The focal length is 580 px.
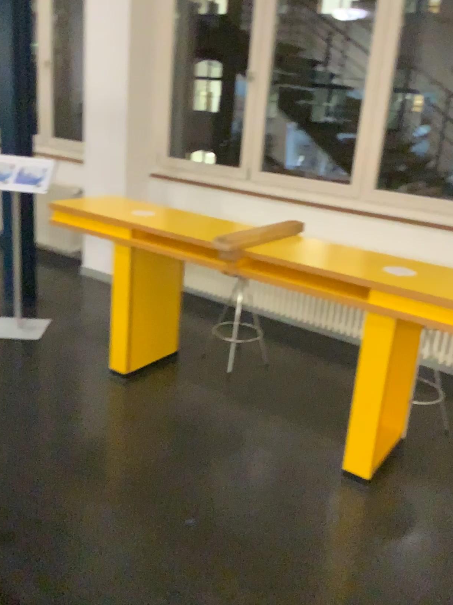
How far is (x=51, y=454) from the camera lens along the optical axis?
8.28 ft

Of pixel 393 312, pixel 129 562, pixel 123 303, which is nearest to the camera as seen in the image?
pixel 129 562

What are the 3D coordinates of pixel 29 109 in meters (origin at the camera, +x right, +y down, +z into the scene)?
(-1.30, -1.28, 3.81)

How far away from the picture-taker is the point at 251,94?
13.5ft

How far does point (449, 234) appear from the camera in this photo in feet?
11.6

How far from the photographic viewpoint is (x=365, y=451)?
8.11 feet

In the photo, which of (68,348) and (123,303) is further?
(68,348)

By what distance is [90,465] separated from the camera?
2.47 meters

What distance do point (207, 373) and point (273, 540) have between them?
135cm

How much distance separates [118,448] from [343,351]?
5.83 feet

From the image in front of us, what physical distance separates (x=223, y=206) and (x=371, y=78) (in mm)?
1415

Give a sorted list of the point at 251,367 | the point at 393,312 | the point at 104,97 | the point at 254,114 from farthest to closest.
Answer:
1. the point at 104,97
2. the point at 254,114
3. the point at 251,367
4. the point at 393,312

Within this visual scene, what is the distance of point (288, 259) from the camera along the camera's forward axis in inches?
101

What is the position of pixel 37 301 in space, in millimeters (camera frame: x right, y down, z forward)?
(-1355, -12, 4211)

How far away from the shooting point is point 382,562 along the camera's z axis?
6.79 ft

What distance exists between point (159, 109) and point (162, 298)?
1931 millimetres

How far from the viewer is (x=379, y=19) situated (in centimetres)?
349

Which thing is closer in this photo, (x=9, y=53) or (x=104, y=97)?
(x=9, y=53)

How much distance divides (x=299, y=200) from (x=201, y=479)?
2.24m

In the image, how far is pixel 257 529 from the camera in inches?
85.9

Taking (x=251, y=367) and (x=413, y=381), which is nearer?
(x=413, y=381)

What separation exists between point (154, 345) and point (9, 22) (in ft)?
7.33

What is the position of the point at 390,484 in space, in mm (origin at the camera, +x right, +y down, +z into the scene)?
(701, 776, 2504)
